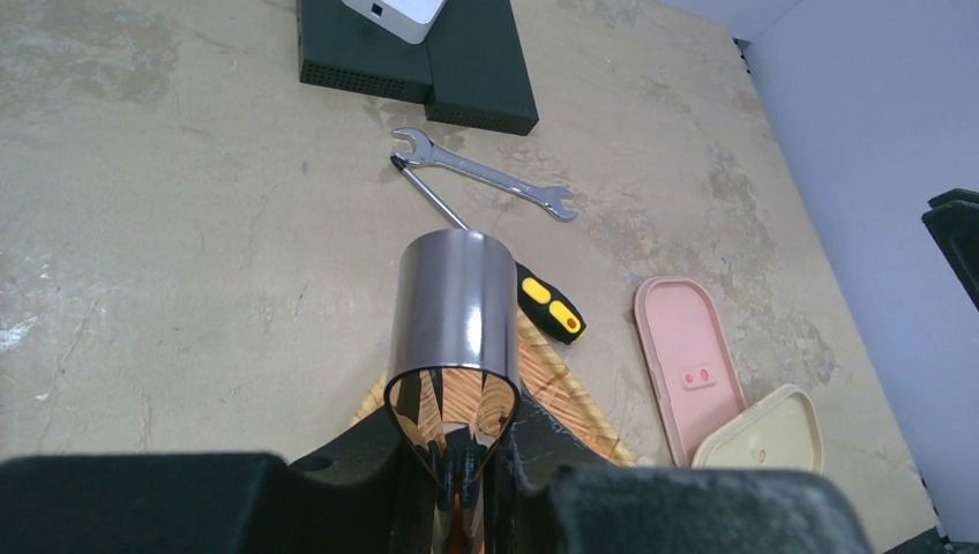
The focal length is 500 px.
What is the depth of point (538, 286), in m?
0.37
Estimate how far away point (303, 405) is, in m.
0.29
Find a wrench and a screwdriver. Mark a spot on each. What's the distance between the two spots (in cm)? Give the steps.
Wrench: pixel (426, 155), depth ≈ 39.8 cm
Screwdriver: pixel (548, 308), depth ≈ 36.8 cm
Gap in the image plane ≈ 15.4 cm
Depth gap = 39.8 - 36.8 = 3.0 cm
Total distance = √(gap in the image plane² + depth gap²) = √(15.4² + 3.0²) = 15.7 cm
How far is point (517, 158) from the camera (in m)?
0.45
